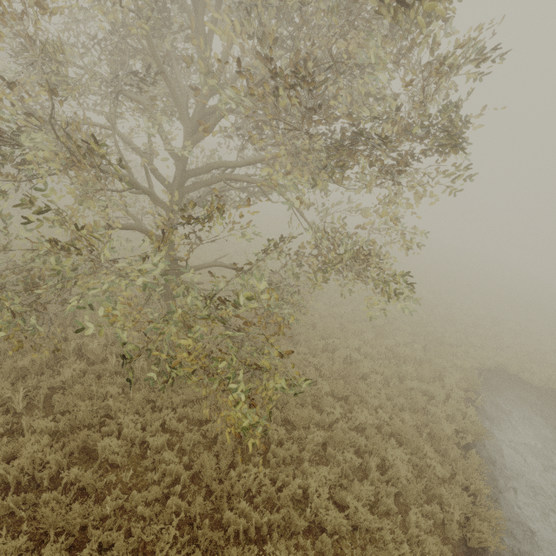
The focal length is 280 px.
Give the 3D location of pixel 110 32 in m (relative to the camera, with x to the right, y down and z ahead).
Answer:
(-4.00, -5.87, 6.65)

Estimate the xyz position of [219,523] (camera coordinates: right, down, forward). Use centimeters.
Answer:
(-113, 475, 538)

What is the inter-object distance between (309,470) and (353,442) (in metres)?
1.88

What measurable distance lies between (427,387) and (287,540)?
291 inches

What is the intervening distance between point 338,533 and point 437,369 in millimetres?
7906

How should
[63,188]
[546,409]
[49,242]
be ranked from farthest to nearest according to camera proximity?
1. [63,188]
2. [546,409]
3. [49,242]

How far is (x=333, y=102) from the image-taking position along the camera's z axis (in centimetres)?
409

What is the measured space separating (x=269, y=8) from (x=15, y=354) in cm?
963

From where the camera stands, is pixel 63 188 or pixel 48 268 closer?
pixel 48 268

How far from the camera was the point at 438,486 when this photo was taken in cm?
664

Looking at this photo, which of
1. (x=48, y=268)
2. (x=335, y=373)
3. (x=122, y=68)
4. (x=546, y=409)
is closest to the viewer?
(x=48, y=268)

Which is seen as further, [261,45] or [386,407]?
[386,407]

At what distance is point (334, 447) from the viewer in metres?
7.29

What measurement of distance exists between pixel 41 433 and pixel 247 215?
24.8 meters

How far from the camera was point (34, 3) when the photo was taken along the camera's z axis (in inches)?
153

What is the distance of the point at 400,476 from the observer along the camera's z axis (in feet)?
22.0

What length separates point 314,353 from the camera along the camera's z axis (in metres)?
10.6

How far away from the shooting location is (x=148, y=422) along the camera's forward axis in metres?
6.62

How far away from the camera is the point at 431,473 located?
289 inches

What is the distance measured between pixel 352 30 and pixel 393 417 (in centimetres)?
963

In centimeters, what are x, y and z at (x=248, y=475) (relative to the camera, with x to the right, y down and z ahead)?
(-63, 417, 587)

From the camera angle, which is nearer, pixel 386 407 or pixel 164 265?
pixel 164 265
